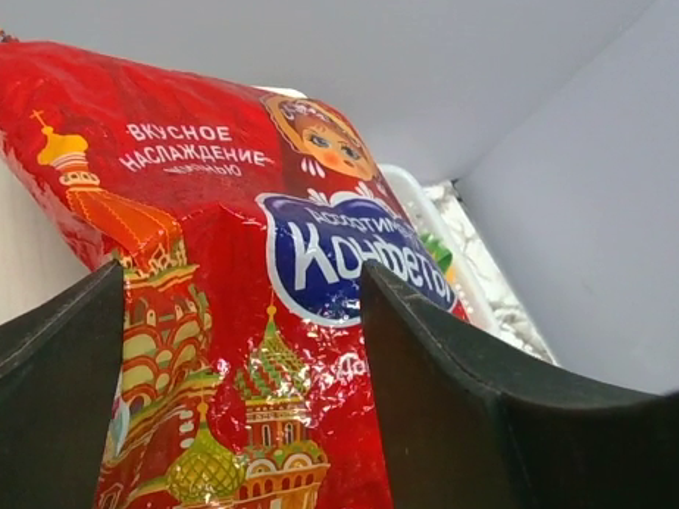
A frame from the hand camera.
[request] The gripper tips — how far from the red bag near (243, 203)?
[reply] About 0.05 meters straight-line.
